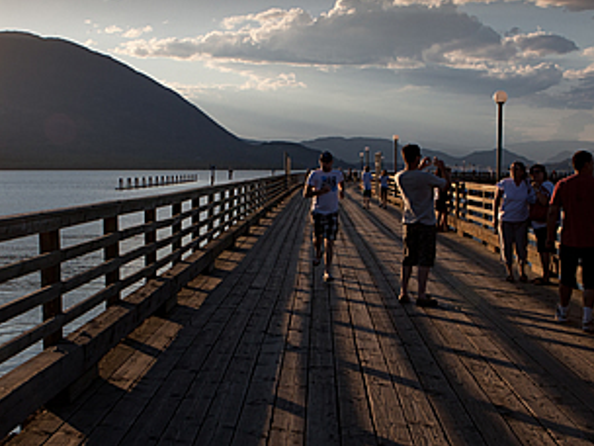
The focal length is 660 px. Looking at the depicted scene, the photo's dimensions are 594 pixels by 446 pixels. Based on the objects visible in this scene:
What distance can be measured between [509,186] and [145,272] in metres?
5.53

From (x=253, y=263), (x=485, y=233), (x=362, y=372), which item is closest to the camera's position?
(x=362, y=372)

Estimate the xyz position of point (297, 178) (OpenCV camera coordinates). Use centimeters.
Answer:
(9, -399, 6057)

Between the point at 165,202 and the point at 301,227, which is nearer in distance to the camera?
the point at 165,202

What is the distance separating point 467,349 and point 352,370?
1.30 m

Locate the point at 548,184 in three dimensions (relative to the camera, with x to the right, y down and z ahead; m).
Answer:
(3.96, -0.60, 10.46)

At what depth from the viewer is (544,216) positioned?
976 centimetres

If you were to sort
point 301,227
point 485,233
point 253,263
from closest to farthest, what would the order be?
point 253,263 < point 485,233 < point 301,227

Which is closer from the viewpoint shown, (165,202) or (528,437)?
(528,437)

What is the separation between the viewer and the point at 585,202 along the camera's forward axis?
652 centimetres

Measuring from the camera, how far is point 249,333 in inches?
259

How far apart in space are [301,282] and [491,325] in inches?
134

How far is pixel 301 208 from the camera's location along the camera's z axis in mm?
28830

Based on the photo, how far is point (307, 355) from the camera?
582 centimetres

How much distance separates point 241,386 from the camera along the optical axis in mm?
4899

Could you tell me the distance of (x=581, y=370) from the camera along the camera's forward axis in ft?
17.6

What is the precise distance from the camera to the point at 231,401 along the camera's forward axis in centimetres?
455

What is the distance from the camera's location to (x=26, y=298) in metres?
4.10

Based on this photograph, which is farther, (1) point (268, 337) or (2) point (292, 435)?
(1) point (268, 337)

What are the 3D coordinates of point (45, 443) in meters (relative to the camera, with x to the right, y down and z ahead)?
(-1.44, 1.27, 3.80)

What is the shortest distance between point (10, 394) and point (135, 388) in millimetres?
1281

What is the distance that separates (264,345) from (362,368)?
111 cm

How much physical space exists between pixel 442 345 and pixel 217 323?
7.72 ft
